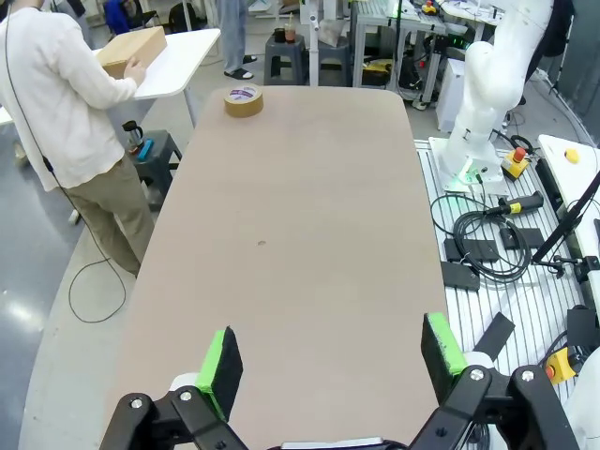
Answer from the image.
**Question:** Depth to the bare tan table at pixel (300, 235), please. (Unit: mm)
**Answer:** 678 mm

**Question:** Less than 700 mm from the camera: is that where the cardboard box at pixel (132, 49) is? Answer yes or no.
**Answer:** No

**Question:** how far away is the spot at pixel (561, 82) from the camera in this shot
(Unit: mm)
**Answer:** 2623 mm

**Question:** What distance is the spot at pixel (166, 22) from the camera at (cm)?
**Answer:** 343.7 cm

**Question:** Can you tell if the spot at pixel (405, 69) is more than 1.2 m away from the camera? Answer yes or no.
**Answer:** Yes

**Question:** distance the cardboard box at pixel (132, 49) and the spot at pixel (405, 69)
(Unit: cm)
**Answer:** 202.8 cm

